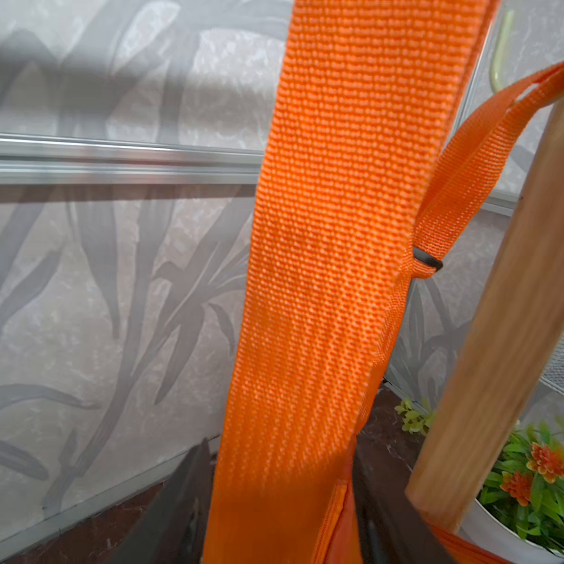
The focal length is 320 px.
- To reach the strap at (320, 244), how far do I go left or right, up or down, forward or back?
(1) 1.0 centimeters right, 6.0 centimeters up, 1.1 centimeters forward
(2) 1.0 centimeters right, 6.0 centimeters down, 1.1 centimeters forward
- 1
